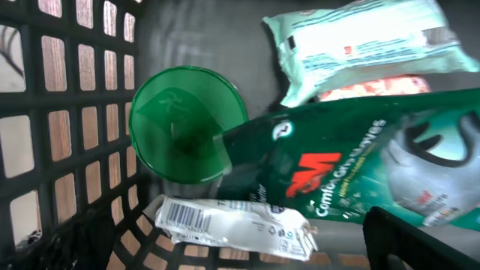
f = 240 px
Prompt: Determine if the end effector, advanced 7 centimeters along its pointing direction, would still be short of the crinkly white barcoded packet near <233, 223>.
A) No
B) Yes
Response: A

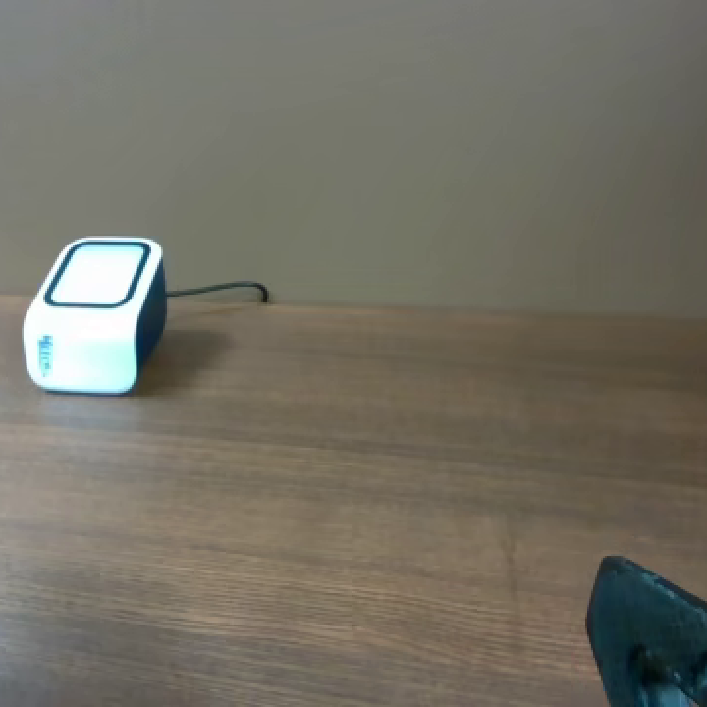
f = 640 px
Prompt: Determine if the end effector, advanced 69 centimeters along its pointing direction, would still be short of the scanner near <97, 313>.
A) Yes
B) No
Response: B

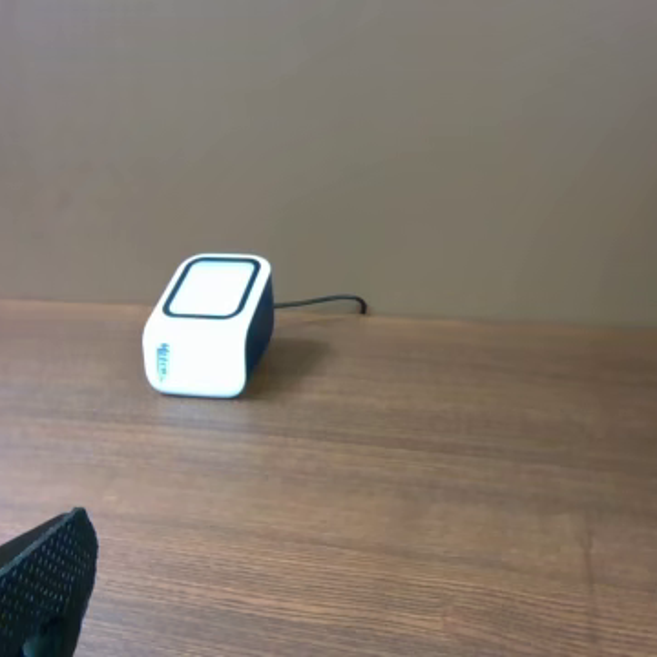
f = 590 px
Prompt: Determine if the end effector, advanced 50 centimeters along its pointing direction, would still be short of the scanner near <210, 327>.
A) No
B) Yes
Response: A

